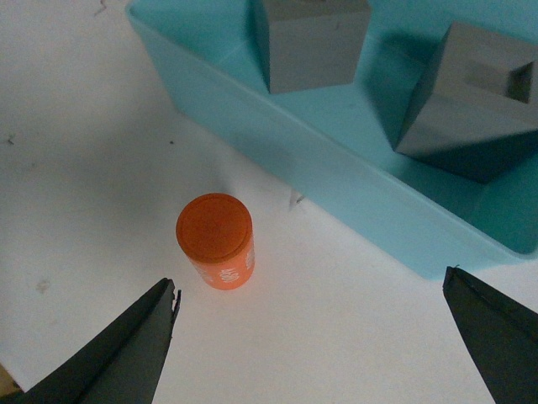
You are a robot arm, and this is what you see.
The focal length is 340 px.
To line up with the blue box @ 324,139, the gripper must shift right.
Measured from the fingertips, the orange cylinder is 10.9 centimeters away.
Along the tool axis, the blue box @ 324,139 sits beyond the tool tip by 12.2 centimeters.
